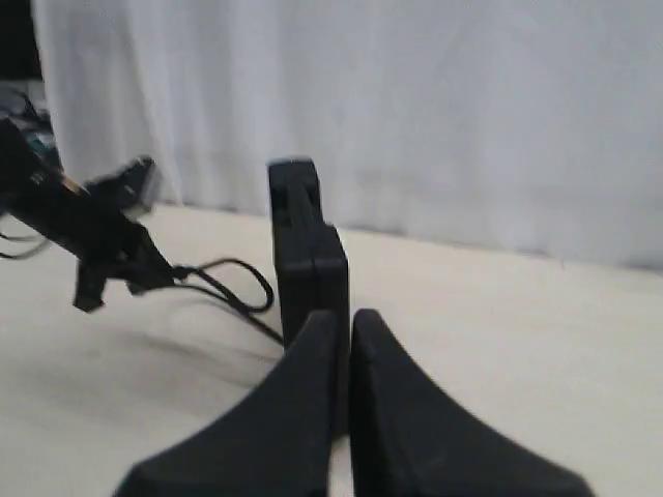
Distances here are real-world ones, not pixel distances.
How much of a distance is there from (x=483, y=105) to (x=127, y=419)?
23.56 inches

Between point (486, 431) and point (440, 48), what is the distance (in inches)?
27.83

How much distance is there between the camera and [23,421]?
533mm

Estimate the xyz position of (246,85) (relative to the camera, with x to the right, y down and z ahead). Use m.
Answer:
(-0.135, -0.228, 0.821)

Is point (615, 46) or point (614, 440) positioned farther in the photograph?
point (615, 46)

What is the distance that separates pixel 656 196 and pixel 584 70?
0.678ft

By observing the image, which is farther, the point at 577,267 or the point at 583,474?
the point at 577,267

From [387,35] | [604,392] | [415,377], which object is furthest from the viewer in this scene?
[387,35]

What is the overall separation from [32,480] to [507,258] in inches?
26.85

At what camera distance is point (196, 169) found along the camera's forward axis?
3.075 ft

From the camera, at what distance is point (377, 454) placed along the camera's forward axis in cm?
6.9

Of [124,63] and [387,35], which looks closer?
[387,35]

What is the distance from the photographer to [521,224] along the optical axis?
80.0cm

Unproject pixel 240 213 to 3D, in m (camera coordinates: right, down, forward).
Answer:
(-0.167, -0.026, 0.953)

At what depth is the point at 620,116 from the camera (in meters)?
0.68

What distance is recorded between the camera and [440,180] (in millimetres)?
803

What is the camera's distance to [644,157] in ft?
2.28

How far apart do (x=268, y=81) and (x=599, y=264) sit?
1.929 feet

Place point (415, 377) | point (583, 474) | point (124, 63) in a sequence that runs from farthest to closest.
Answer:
point (124, 63), point (583, 474), point (415, 377)

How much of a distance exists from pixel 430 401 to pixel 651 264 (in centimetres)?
83.3

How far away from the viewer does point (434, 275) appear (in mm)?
773

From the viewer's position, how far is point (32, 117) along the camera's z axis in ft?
4.75

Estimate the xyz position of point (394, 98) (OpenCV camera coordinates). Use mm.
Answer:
(95, -192, 760)
